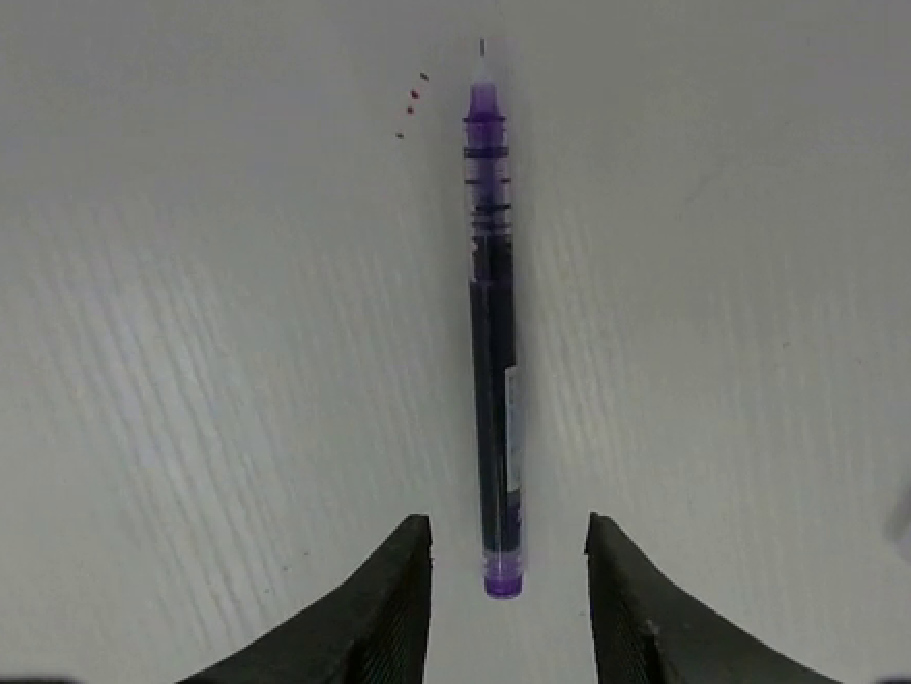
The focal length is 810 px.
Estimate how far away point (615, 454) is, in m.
0.196
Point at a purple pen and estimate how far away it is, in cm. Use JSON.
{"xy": [485, 123], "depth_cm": 16.4}
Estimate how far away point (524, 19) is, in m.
0.161
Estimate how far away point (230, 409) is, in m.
0.181
